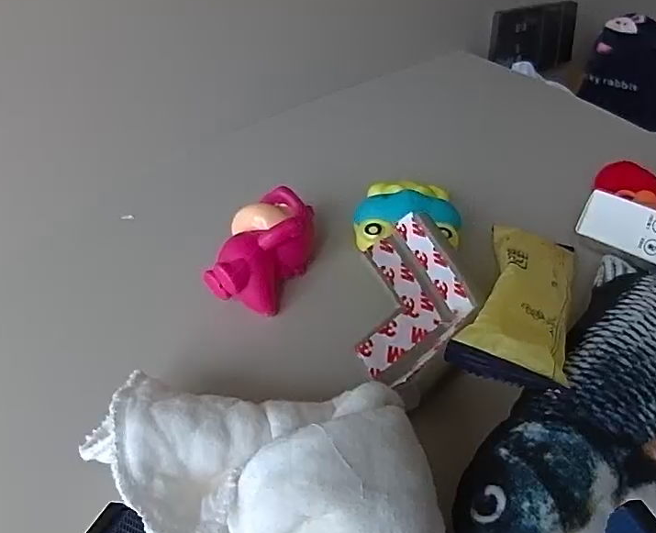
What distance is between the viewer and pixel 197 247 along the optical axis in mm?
310

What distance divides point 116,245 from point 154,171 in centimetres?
7.9

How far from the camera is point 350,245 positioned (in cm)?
30.6

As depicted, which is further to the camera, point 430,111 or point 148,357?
point 430,111

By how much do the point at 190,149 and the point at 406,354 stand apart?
242mm

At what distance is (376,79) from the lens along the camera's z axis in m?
0.475

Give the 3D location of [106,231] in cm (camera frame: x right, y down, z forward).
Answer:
(-13.4, -2.5, 32.7)

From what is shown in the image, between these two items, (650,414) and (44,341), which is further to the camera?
(44,341)

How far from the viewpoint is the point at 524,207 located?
33.0 centimetres

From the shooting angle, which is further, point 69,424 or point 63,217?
point 63,217

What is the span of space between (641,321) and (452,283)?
80 millimetres

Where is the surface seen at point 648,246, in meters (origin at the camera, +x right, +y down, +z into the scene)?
(0.154, -0.015, 0.245)

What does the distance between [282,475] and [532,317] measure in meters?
0.109

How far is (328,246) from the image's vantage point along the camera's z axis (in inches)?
12.01

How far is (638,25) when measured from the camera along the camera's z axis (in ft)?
1.866

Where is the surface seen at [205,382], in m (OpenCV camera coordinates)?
(-0.054, 0.049, 0.240)

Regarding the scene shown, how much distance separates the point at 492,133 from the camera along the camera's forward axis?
40.2cm

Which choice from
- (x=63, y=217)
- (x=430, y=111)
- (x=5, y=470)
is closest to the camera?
(x=5, y=470)

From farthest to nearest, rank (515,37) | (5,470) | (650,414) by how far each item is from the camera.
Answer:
(515,37) → (5,470) → (650,414)

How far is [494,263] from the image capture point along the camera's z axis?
292 mm

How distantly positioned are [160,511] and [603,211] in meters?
0.244

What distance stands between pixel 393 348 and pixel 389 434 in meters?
0.073

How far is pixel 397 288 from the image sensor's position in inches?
9.28
